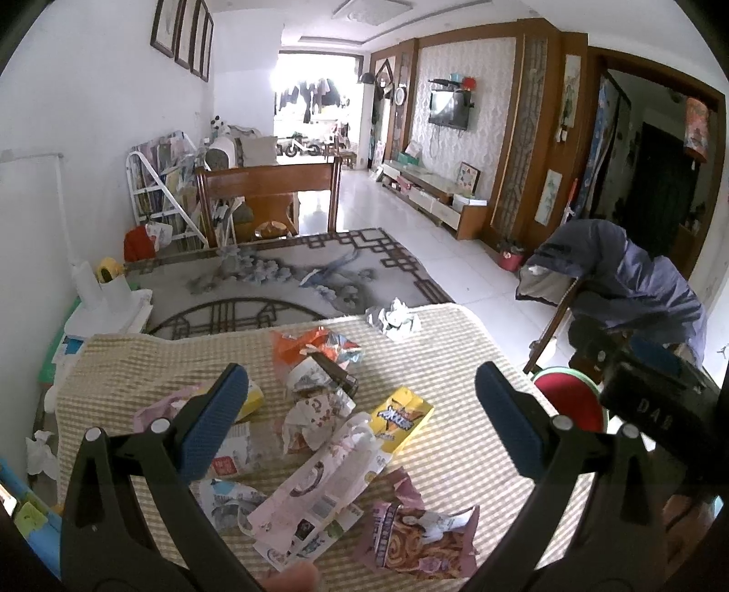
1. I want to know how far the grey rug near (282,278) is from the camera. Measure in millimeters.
583
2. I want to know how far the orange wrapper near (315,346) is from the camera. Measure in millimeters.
355
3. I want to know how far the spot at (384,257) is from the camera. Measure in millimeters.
692
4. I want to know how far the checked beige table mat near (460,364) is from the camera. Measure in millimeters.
424
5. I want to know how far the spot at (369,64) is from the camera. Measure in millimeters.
4089
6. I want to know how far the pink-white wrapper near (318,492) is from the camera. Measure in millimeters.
200
